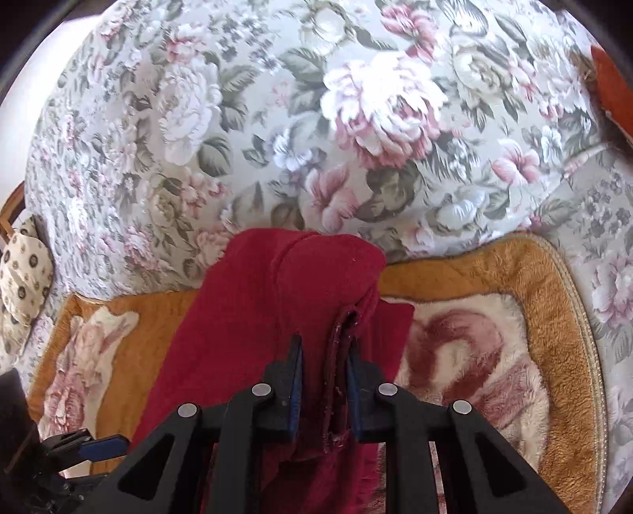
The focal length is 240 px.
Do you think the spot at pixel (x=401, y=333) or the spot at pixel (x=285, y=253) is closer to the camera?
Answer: the spot at pixel (x=285, y=253)
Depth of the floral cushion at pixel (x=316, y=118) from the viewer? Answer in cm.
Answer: around 20 cm
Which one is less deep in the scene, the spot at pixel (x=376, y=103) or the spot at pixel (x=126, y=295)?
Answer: the spot at pixel (x=376, y=103)
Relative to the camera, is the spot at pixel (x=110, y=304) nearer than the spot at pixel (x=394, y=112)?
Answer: no
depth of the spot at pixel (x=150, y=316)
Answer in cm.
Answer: around 33 cm
